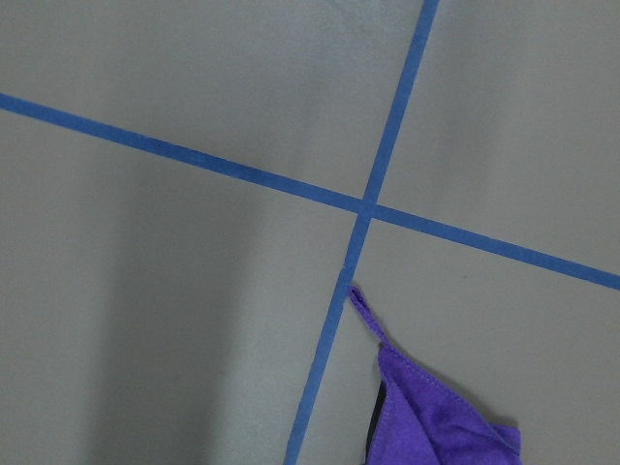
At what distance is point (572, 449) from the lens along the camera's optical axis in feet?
1.083

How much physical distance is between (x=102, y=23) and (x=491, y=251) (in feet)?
1.006

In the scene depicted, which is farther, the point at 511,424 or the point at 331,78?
the point at 511,424

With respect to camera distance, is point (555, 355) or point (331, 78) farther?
point (555, 355)

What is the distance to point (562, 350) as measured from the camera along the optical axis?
0.324 meters

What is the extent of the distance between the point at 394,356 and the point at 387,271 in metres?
0.060

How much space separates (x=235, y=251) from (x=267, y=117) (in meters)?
0.094

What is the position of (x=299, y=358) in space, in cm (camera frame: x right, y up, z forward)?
(-0.8, -9.0, 31.6)

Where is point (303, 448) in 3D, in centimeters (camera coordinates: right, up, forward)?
(-0.5, -15.6, 32.1)

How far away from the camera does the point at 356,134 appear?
307 millimetres

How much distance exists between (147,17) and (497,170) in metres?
0.259

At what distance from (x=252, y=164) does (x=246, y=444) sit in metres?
0.198

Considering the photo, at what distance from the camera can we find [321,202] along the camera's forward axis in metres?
0.309

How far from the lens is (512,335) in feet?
1.056

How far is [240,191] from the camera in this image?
307mm

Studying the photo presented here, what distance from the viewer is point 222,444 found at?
317 mm

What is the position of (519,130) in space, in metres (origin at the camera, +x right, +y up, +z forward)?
(0.145, 0.070, 0.311)

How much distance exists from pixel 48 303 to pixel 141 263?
2.72 inches

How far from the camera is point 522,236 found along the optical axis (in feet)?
1.039

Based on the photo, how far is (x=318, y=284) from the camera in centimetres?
31.3
